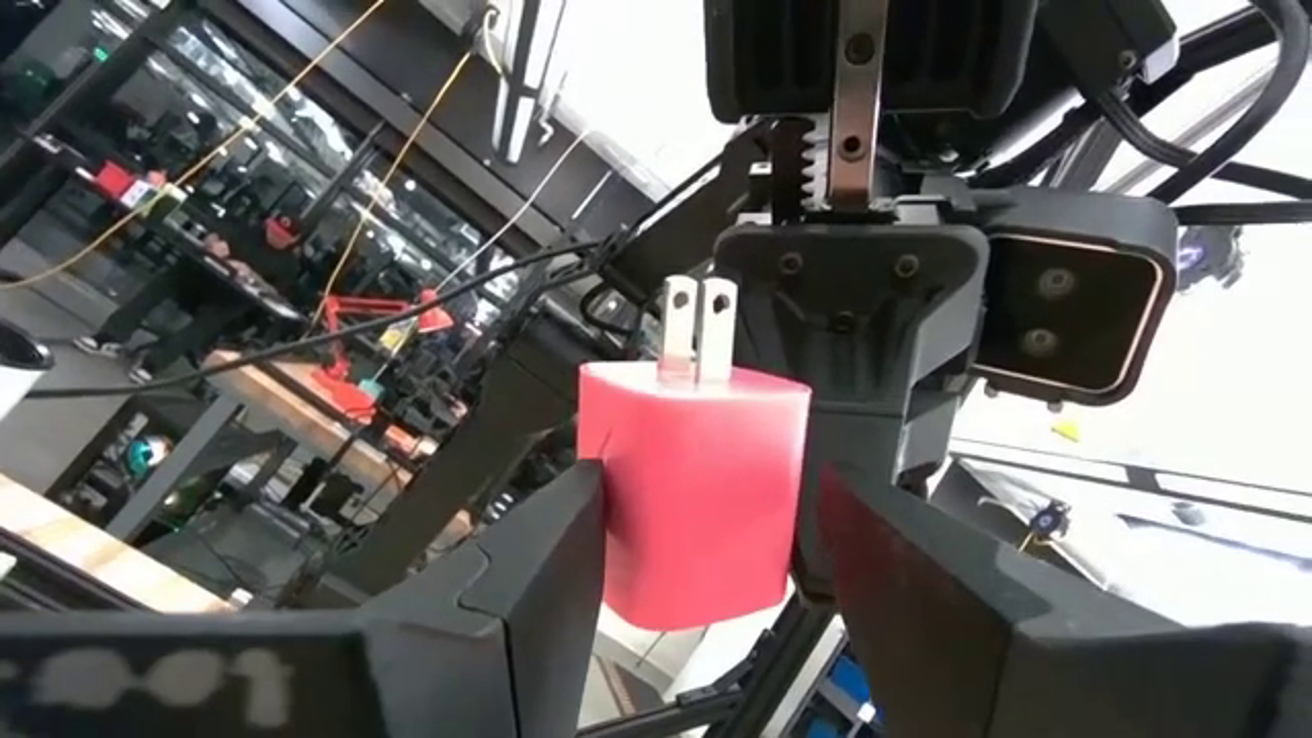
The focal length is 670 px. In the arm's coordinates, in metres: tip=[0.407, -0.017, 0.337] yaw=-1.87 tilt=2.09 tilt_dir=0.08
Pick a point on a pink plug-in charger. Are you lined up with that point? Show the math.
Pink plug-in charger: at (693, 493)
Where the gripper would land if it went straight down: (721, 491)
Offset right in the image ≈ -0.003 m
Offset up in the image ≈ -0.006 m
Image right, in the arm's axes = (cos(yaw), sin(yaw)) = (cos(-1.87), sin(-1.87)) = (-0.295, -0.956)
Image up, in the arm's axes = (-sin(yaw), cos(yaw)) = (0.956, -0.295)
Move = offset right × image right + offset up × image up = -0.003 × (-0.295, -0.956) + (-0.006) × (0.956, -0.295) = (-0.005, 0.005) m
New position = tip + move = (0.407, -0.017) + (-0.005, 0.005) = (0.402, -0.012) m
Distance to move = √((-0.005)² + 0.005²) = 0.007 m
Lined up (within 0.02 m)? 0.007 < 0.02, so yes
